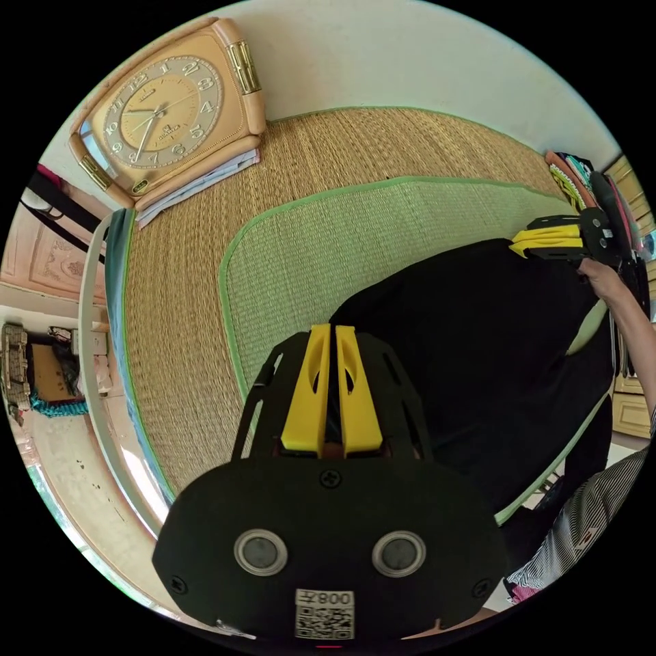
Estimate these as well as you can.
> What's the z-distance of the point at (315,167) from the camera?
Its depth is about 0.293 m.
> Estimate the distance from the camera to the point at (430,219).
About 0.282 m from the camera.
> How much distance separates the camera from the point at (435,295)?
That's 0.286 m.
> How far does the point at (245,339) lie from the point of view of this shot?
The point at (245,339) sits about 0.285 m away.
